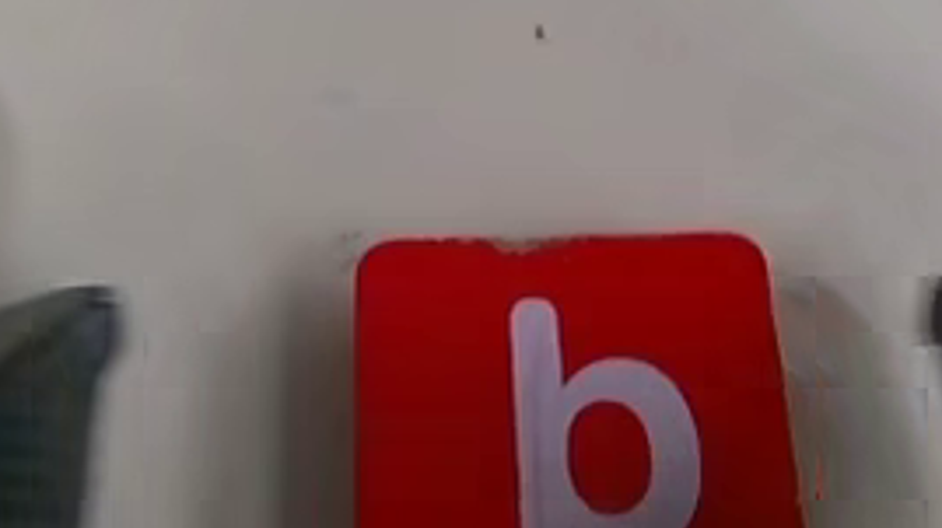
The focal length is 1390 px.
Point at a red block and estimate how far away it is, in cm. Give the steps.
Location: (576, 473)
Opposite edges: (358, 459), (788, 449)
Span in the image = √((788 - 358)² + (459 - 449)²) = 430 px
Real span ≈ 3.1 cm
Depth = focal length · real span / span in the image = 1390 · 3.1 / 430 = 10.0 cm
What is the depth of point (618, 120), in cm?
12.3
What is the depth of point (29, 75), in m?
0.122
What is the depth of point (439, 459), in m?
0.097
